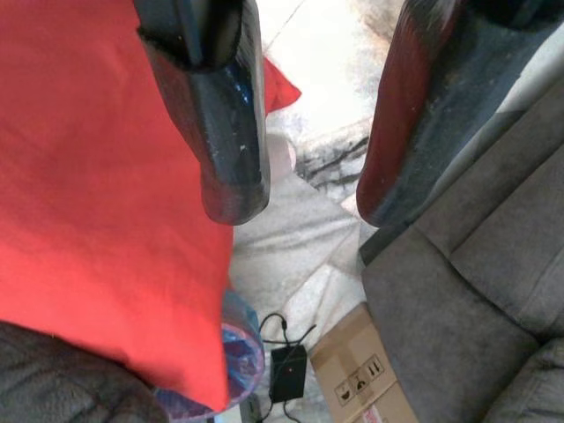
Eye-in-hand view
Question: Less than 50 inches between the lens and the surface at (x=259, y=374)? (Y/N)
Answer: Y.

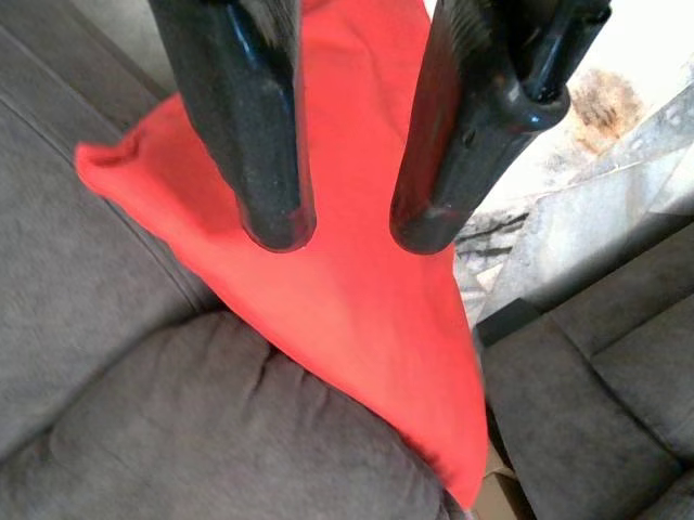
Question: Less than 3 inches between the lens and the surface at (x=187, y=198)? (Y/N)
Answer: N.

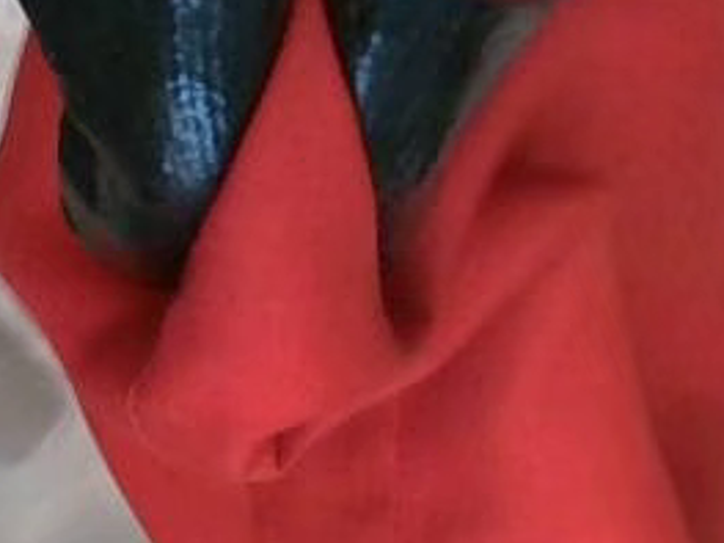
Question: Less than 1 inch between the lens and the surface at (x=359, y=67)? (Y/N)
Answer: N.

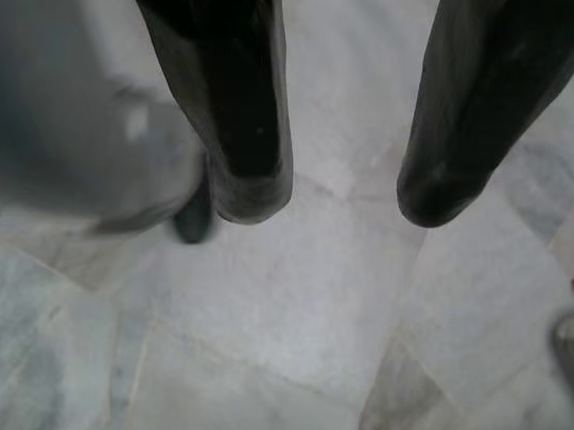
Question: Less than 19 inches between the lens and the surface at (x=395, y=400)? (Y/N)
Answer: N.

